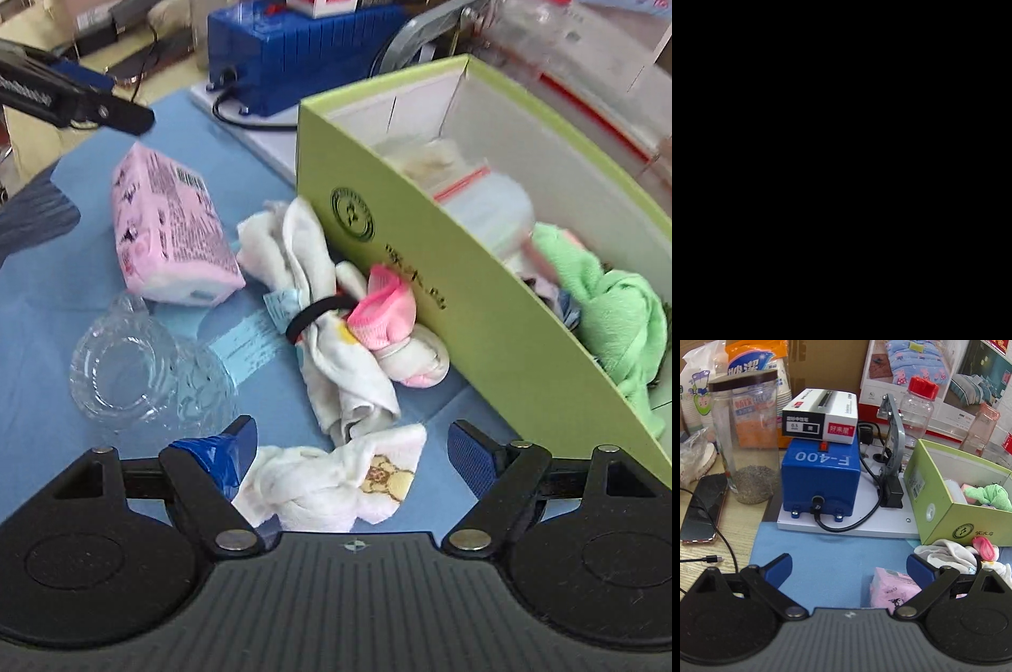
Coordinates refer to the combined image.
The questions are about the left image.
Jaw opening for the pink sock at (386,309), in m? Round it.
Around 0.03m.
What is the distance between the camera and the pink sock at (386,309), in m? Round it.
Around 0.20m.
